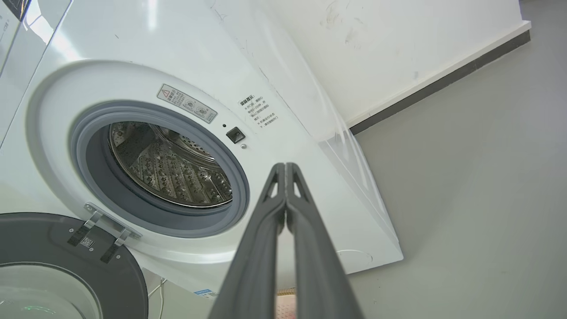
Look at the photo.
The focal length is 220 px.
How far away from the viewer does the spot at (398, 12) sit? 27.2 inches
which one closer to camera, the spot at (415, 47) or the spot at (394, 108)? the spot at (415, 47)
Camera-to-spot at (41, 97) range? 12.4 inches
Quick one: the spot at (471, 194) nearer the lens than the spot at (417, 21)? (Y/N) Y
